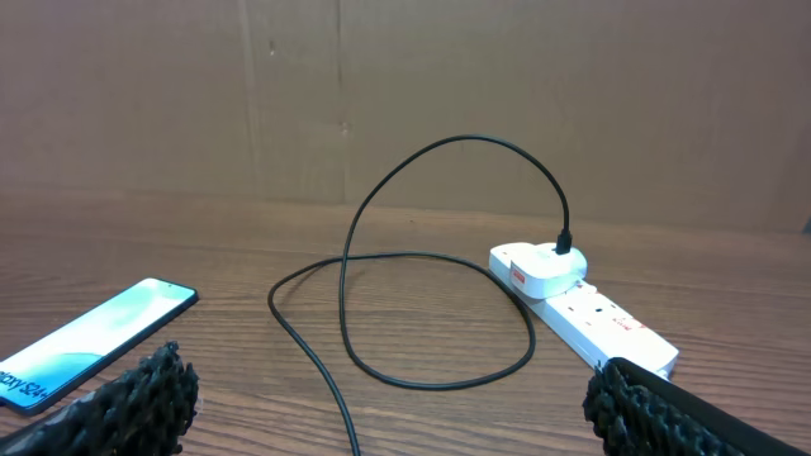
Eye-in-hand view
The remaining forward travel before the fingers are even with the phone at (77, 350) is 19.5 cm.
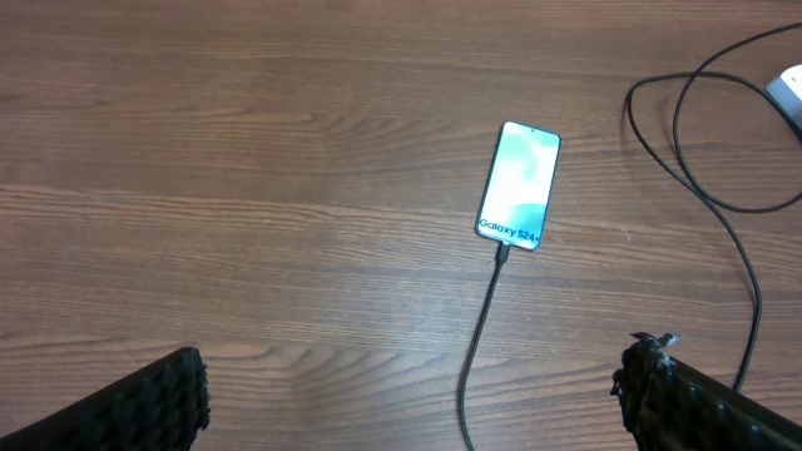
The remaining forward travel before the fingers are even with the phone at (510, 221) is 35.8 cm.
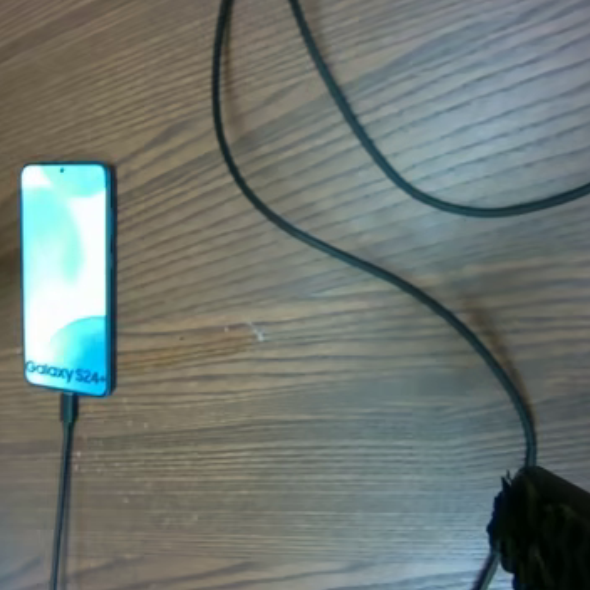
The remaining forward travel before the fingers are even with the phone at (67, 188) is 28.6 cm.
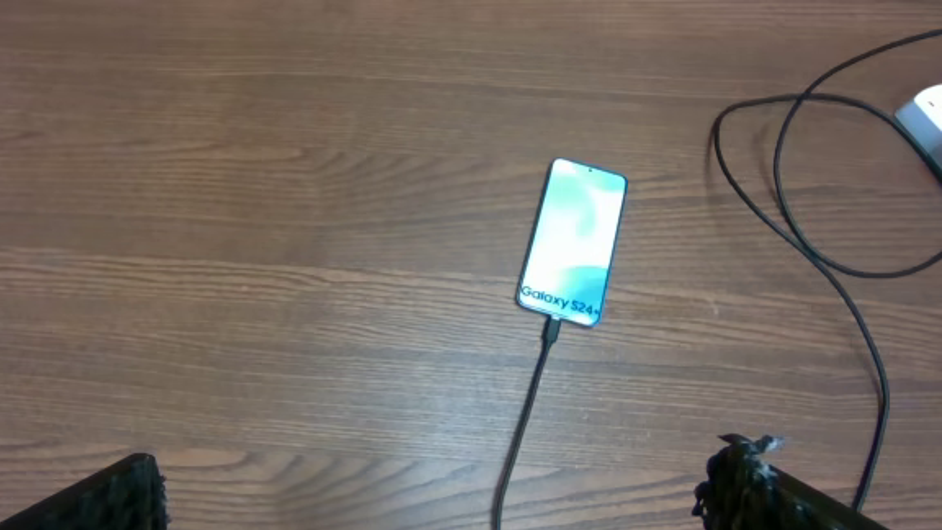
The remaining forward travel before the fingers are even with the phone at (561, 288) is 35.8 cm.
